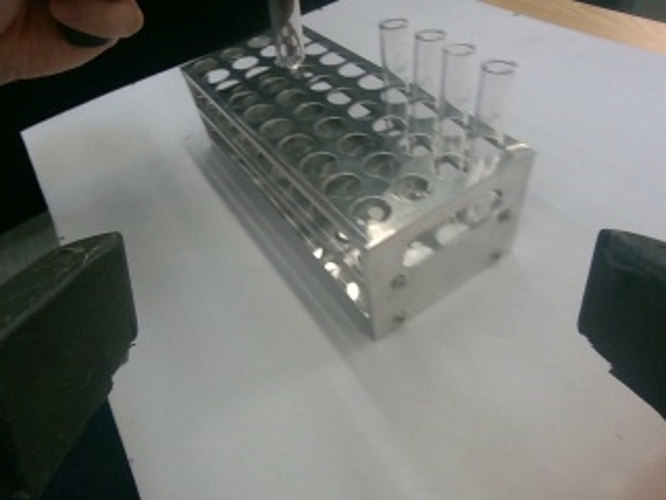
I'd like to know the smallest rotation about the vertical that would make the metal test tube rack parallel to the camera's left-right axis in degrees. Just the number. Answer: 57
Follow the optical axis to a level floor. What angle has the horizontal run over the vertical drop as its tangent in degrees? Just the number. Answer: 42
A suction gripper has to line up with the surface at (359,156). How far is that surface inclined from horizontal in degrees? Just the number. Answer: 0
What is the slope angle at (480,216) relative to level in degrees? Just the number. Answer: 83
